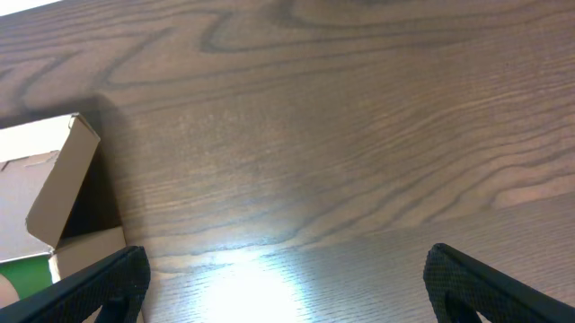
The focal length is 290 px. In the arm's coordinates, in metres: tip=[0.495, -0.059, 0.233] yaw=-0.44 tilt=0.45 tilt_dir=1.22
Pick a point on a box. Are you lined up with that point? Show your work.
Box: at (48, 146)
Going straight down, the gripper lands at: (294, 194)
Gap right in the picture ≈ -0.273 m
Gap up in the picture ≈ 0.052 m
Picture right, in the arm's axes = (cos(yaw), sin(yaw)) = (cos(-0.44), sin(-0.44)) = (0.905, -0.426)
Picture up, in the arm's axes = (-sin(yaw), cos(yaw)) = (0.426, 0.905)
Move = gap right × picture right + gap up × picture up = -0.273 × (0.905, -0.426) + 0.052 × (0.426, 0.905) = (-0.225, 0.163) m
Goal = tip + move = (0.495, -0.059) + (-0.225, 0.163) = (0.270, 0.104) m
Distance to move = √((-0.225)² + 0.163²) = 0.278 m
Lined up (within 0.02 m)? 0.278 ≥ 0.02, so no
